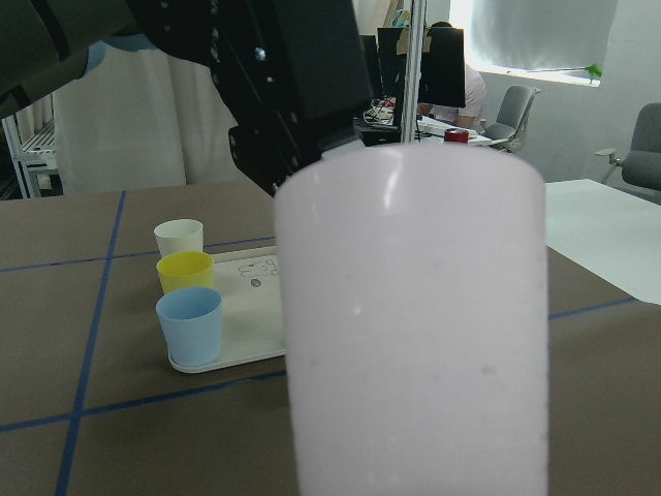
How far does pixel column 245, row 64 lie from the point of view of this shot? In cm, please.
It's roughly 19.5 cm from the lens.
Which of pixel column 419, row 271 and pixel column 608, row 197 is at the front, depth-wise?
That would be pixel column 419, row 271.
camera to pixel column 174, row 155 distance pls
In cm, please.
Maybe 175.4 cm.
